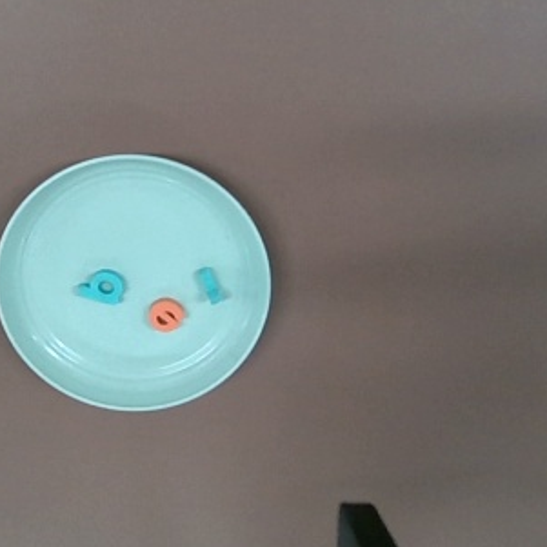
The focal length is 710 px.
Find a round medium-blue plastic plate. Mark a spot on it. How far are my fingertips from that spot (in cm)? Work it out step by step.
Where the fingertips would meet: pixel (139, 518), depth ≈ 16.4 cm
Round medium-blue plastic plate: pixel (148, 218), depth ≈ 50.8 cm
Ahead = object depth − fingertip depth = 50.8 − 16.4 = 34.4 cm
Right of the fingertips ≈ -1.7 cm
Down from the fingertips ≈ -9.1 cm
Distance = √(ahead² + right² + down²) = √(34.4² + (-1.7)² + (-9.1)²) = 35.6 cm
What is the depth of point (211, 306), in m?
0.528
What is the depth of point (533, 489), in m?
0.587
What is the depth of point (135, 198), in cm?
50.2
